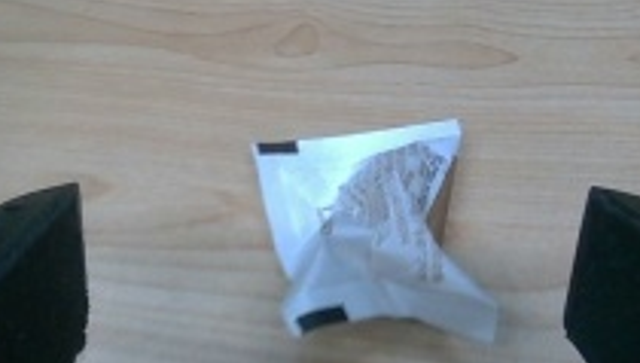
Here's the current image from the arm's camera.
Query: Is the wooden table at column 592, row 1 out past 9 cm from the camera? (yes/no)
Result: Yes
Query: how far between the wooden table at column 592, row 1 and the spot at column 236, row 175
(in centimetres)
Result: Approximately 11.4 cm
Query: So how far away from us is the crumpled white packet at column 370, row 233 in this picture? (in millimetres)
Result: Approximately 124 mm
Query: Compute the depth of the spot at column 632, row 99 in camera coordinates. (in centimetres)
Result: Approximately 17.1 cm
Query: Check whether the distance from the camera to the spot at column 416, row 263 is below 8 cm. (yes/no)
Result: No
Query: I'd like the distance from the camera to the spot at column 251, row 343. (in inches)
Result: Approximately 5.2 in
